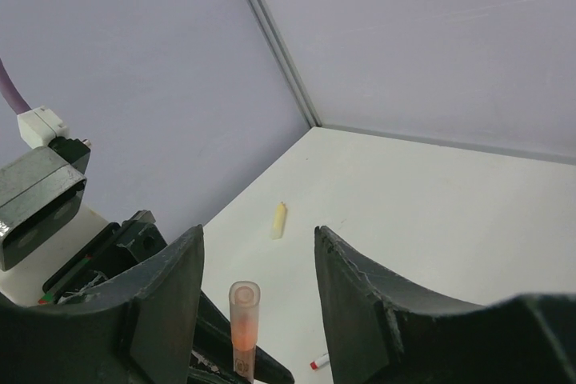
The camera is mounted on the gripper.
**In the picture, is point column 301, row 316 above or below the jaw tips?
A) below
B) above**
A)

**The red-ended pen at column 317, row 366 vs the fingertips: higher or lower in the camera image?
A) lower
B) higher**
A)

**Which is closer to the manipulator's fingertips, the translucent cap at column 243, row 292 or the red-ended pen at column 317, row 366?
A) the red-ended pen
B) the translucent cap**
B)

